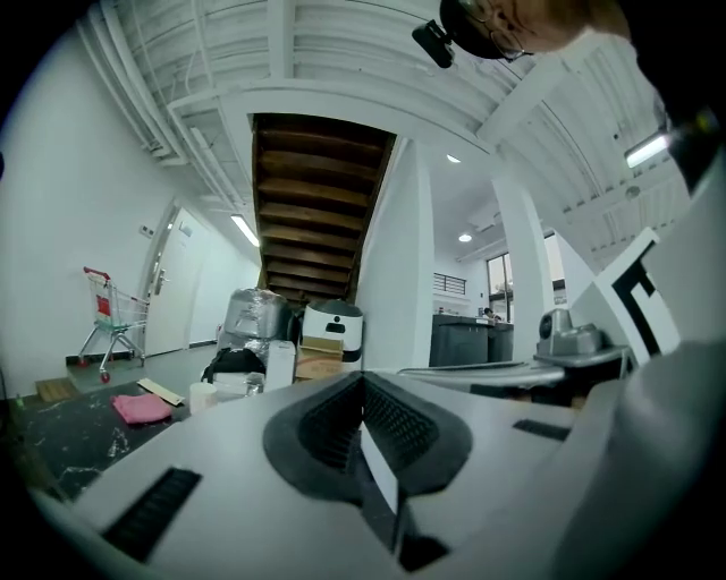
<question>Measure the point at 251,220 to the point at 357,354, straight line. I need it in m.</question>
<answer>around 3.124 m</answer>
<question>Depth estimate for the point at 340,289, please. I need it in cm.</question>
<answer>around 258.0 cm</answer>
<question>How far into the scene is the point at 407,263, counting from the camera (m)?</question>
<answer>around 1.004 m</answer>
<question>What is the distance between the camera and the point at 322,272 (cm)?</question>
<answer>around 236.2 cm</answer>
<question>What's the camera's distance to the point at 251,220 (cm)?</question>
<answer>around 281.0 cm</answer>
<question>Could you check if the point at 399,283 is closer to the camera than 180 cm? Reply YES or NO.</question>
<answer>YES</answer>
